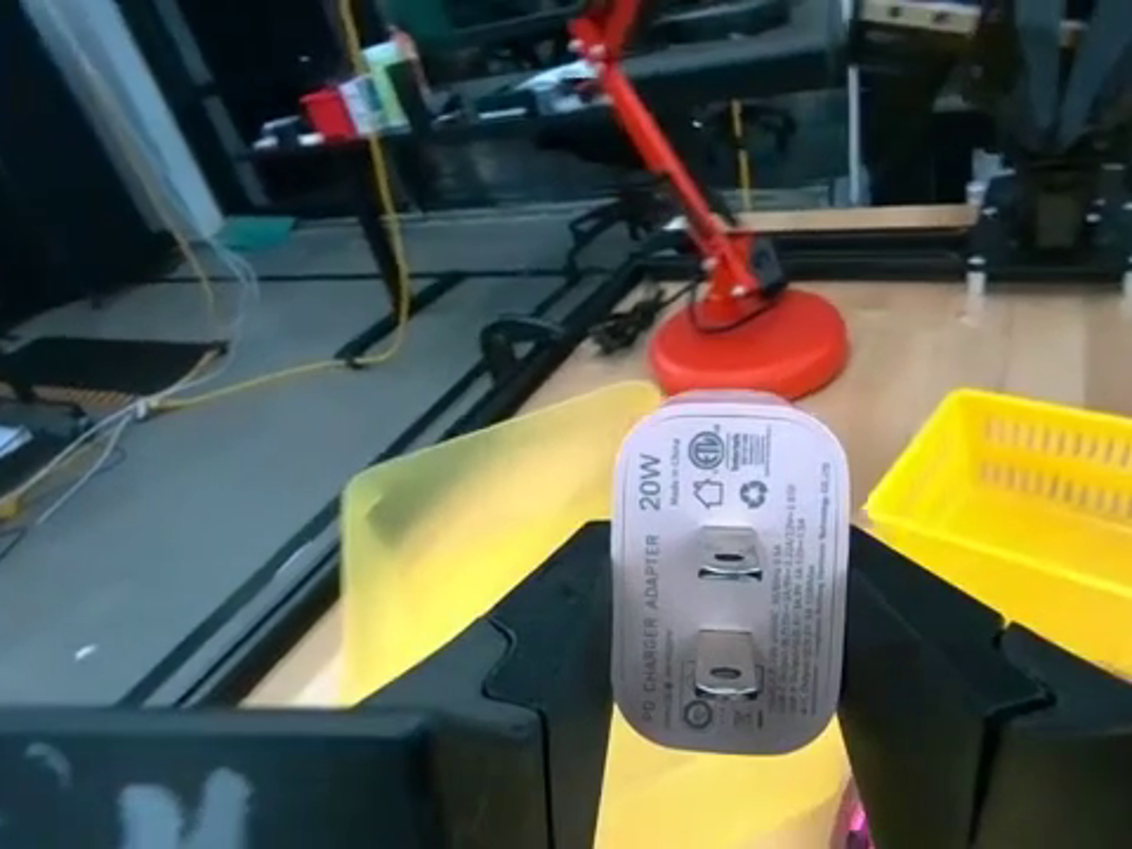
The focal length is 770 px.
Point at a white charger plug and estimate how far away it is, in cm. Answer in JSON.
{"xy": [729, 482], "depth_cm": 9.2}
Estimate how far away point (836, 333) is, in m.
0.542
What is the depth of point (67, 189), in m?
3.761
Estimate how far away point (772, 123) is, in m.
2.471
